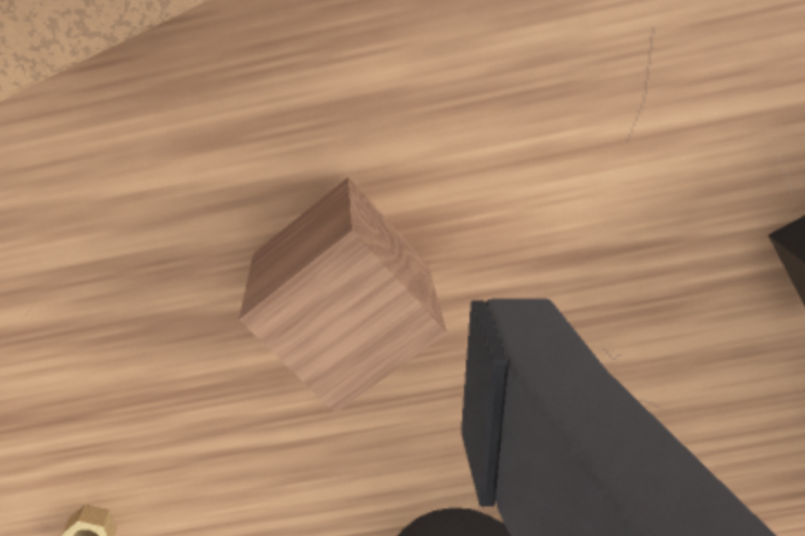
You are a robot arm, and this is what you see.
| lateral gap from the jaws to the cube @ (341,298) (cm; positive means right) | 1.8 |
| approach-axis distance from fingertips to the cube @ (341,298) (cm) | 5.5 |
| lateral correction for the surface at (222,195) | left |
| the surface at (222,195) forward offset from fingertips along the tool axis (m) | 0.089 |
